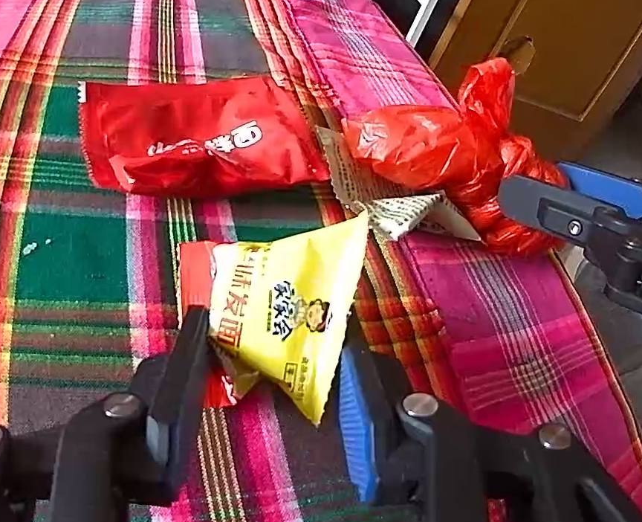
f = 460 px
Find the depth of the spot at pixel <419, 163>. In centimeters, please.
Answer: 16.5
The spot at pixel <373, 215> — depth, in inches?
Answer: 6.5
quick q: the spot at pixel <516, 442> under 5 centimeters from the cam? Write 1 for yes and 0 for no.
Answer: 0
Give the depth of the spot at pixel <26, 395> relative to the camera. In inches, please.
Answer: 4.0
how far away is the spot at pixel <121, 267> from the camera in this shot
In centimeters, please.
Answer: 13.6
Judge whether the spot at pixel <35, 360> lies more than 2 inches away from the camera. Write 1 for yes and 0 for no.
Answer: 1
